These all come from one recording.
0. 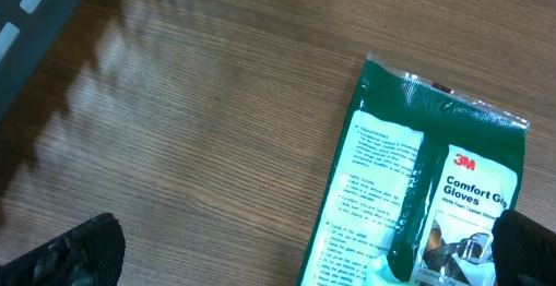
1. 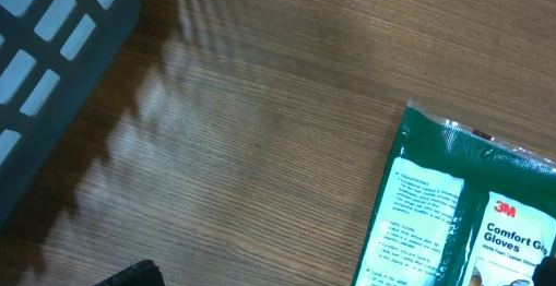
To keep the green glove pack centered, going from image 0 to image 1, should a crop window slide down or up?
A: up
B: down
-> B: down
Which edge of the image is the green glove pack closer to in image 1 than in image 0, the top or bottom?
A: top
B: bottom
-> B: bottom
